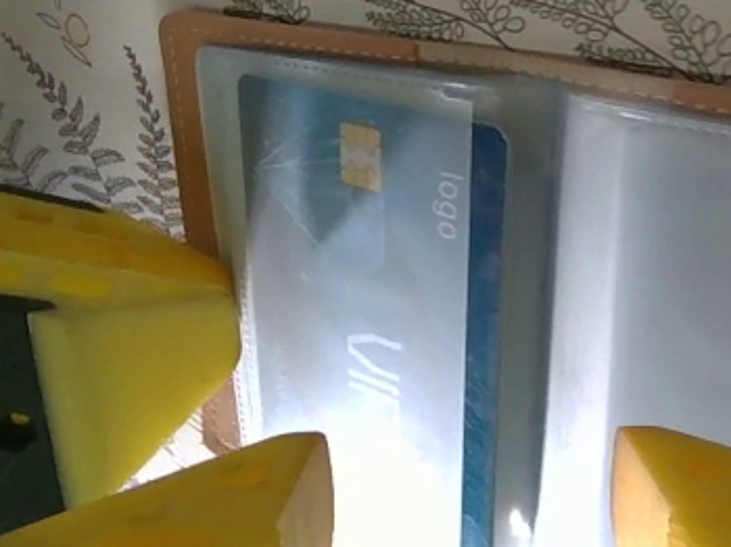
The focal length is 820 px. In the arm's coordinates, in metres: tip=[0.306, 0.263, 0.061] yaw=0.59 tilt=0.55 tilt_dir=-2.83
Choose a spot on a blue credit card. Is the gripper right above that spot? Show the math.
Blue credit card: at (487, 138)
Where the gripper would land: (596, 326)
Offset right in the picture ~ -0.017 m
Offset up in the picture ~ 0.028 m
Picture right, in the arm's axes = (cos(yaw), sin(yaw)) = (cos(0.59), sin(0.59)) = (0.831, 0.556)
Picture up, in the arm's axes = (-sin(yaw), cos(yaw)) = (-0.556, 0.831)
Move = offset right * picture right + offset up * picture up = -0.017 * (0.831, 0.556) + 0.028 * (-0.556, 0.831) = (-0.030, 0.014) m
Goal = tip + move = (0.306, 0.263) + (-0.030, 0.014) = (0.276, 0.277) m
Length of the move = sqrt((-0.030)**2 + 0.014**2) = 0.033 m
Lined up (within 0.02 m)? 0.033 >= 0.02, so no
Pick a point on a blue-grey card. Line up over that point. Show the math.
Blue-grey card: at (358, 241)
Where the gripper would land: (596, 326)
Offset right in the picture ~ -0.043 m
Offset up in the picture ~ 0.006 m
Picture right, in the arm's axes = (cos(yaw), sin(yaw)) = (cos(0.59), sin(0.59)) = (0.831, 0.556)
Picture up, in the arm's axes = (-sin(yaw), cos(yaw)) = (-0.556, 0.831)
Move = offset right * picture right + offset up * picture up = -0.043 * (0.831, 0.556) + 0.006 * (-0.556, 0.831) = (-0.039, -0.019) m
Goal = tip + move = (0.306, 0.263) + (-0.039, -0.019) = (0.267, 0.244) m
Length of the move = sqrt((-0.039)**2 + (-0.019)**2) = 0.043 m
Lined up before the move (within 0.02 m)? 0.043 >= 0.02, so no
